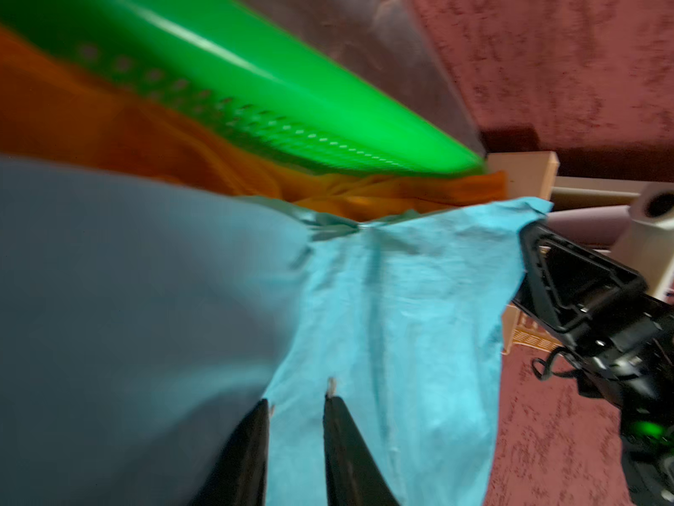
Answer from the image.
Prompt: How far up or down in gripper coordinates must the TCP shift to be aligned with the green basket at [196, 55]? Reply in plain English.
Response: For the arm to point straight at the green basket at [196, 55], its up/down shift in the gripper's own frame is 98 mm up.

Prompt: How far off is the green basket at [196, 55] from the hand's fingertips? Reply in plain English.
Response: The gap from the gripper tips to the green basket at [196, 55] is around 105 mm.

